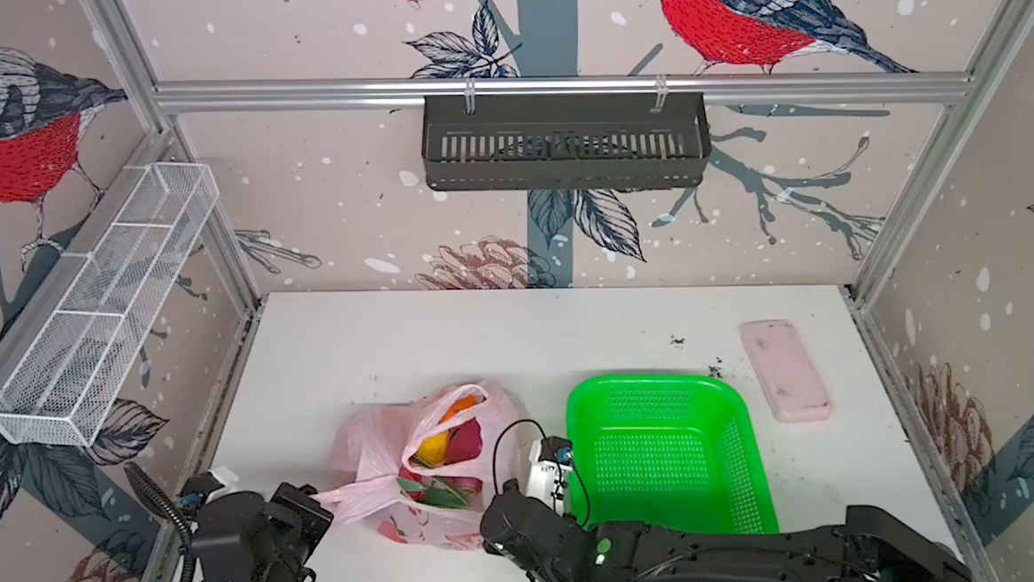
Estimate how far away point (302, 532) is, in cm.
67.3
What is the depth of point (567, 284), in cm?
129.2
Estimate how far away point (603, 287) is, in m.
1.28
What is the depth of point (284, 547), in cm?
64.1
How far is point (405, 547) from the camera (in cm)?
88.2
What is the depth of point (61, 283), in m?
0.75
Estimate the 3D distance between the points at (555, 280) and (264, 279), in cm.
57.4
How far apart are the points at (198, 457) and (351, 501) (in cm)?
47.3
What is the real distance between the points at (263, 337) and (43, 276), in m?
0.45
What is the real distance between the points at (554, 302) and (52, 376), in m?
0.81
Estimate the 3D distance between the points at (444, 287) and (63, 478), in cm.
70.5
